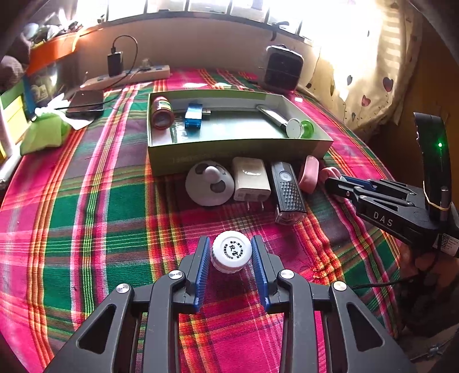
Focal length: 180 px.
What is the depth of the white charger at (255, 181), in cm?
16.9
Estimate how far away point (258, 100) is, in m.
0.283
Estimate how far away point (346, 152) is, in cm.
27.9
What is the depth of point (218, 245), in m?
0.111
